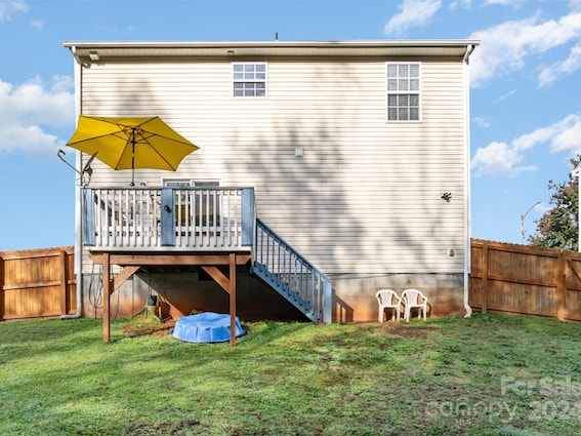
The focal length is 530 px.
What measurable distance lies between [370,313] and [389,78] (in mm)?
5657

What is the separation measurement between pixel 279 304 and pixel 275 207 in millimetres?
2288

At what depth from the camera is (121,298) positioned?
12.4 metres

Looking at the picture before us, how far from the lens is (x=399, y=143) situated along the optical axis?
12.7 meters

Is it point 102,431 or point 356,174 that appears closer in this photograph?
point 102,431

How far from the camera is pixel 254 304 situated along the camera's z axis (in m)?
12.4

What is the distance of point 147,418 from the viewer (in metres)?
6.20

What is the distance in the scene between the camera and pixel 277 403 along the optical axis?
6.67 metres

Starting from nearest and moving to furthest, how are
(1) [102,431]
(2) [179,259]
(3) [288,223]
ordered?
(1) [102,431] → (2) [179,259] → (3) [288,223]

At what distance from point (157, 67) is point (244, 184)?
3.51 meters

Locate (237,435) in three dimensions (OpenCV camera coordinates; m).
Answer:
(-0.58, 2.35, 5.67)

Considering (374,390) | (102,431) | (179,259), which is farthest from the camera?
(179,259)

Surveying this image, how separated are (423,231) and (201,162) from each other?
5.54 m

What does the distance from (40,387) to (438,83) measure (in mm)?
10595

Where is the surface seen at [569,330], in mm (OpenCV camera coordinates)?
(6394, 2587, 12225)

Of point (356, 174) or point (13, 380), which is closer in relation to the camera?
point (13, 380)

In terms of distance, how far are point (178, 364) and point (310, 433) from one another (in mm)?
3454

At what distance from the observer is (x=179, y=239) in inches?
388

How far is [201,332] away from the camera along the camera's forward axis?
10175mm

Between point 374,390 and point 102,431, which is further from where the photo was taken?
point 374,390

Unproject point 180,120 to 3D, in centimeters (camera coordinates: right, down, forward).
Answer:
(-260, -231, 1244)

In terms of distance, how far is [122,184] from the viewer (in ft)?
40.4

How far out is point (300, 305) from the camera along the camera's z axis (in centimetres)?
1136
